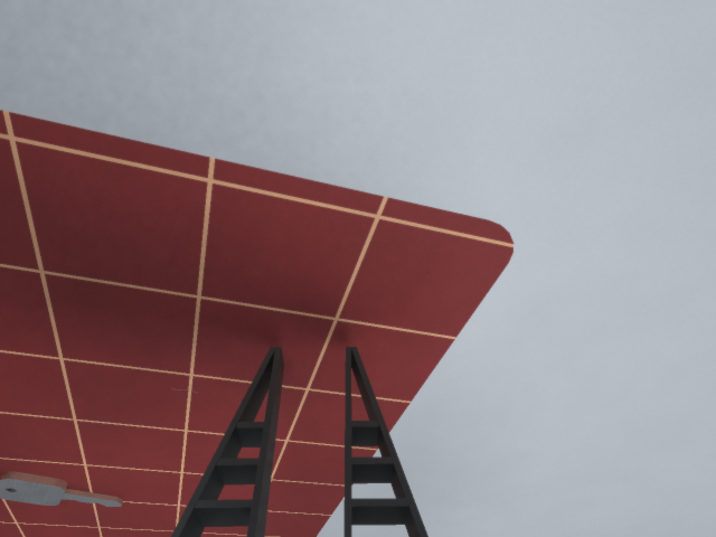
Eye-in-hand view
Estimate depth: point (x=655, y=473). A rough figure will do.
I'd estimate 21 cm.
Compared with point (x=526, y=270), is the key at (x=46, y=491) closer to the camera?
no
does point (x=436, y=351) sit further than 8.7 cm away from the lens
yes
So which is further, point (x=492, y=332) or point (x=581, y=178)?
Farther: point (x=492, y=332)
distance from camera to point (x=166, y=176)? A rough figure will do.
It's about 9 cm away.
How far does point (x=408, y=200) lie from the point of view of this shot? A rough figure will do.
It's roughly 10 cm from the lens.
